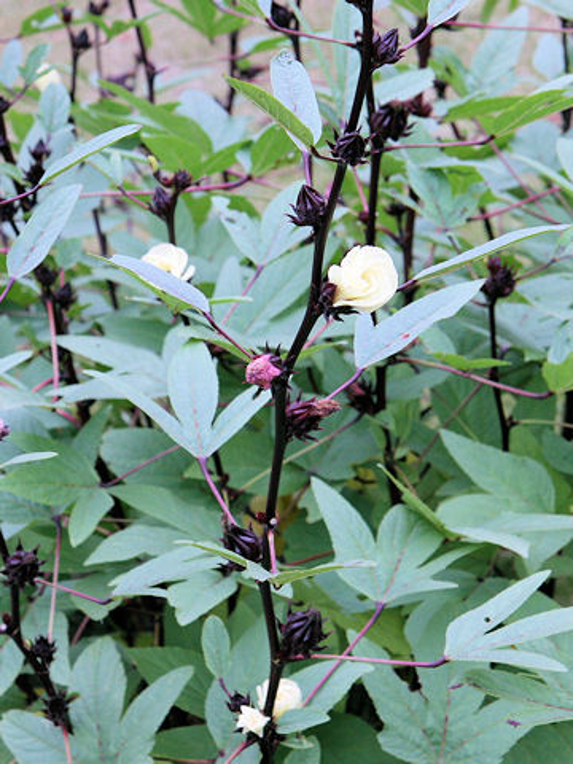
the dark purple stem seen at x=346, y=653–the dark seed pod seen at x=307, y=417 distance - 20.0 centimeters
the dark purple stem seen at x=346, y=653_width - 0.3 centimeters
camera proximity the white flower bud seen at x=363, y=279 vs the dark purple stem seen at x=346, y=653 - The white flower bud
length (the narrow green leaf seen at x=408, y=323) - 9.0 centimeters
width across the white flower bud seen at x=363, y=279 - 4.3 centimeters
